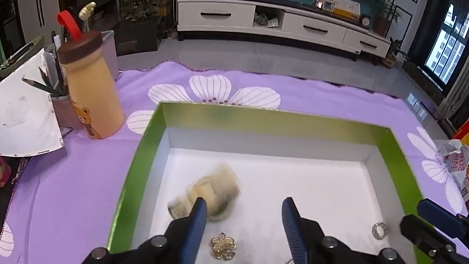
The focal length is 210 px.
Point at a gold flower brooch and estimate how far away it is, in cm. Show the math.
Location: (223, 247)
Edges: (210, 246), (236, 246)
Size in the image = 236 − 210 = 26 px
Real size ≈ 2.3 cm
Distance = focal length × real size / size in the image = 210 × 2.3 / 26 = 18.6 cm
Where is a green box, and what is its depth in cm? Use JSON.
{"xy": [131, 205], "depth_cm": 14.1}
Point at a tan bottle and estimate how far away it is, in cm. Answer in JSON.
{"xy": [90, 89], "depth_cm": 19.6}
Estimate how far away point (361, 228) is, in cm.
20.3
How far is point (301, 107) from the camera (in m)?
0.34
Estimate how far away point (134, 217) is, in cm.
14.4
